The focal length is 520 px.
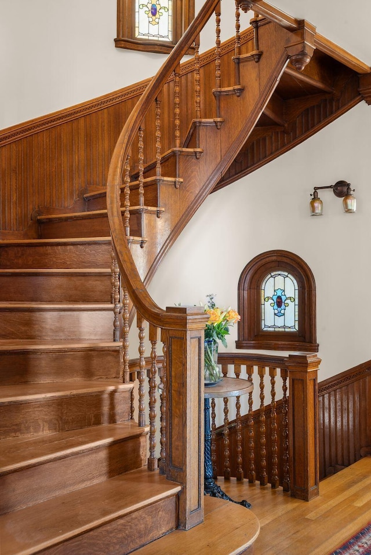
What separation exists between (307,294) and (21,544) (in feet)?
12.1

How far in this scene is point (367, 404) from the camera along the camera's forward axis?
445 cm

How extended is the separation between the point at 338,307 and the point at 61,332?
9.05 ft

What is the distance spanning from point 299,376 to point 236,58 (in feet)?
7.30

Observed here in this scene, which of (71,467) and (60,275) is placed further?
(60,275)

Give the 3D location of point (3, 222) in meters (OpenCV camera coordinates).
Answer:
(-1.60, -0.49, 4.56)

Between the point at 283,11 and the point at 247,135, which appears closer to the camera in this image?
the point at 283,11

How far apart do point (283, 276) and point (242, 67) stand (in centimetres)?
214

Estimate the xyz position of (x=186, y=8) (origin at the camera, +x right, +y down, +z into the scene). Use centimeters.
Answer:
(2, -279, 539)

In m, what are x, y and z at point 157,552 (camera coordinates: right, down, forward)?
(-0.11, 1.06, 1.99)

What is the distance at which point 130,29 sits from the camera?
5188mm

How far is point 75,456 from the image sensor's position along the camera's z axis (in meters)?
2.19

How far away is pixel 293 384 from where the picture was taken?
3277mm

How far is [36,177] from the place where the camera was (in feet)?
15.5

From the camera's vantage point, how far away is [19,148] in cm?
465

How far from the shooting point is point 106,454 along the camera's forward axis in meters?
2.30

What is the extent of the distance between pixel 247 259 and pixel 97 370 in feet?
9.09

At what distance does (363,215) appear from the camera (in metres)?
4.61

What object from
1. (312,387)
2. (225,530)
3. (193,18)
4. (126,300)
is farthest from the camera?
(193,18)

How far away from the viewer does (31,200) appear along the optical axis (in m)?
4.68

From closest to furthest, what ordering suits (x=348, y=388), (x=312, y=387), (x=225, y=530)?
(x=225, y=530) < (x=312, y=387) < (x=348, y=388)

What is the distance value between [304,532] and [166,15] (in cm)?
493

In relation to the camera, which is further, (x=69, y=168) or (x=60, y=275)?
(x=69, y=168)
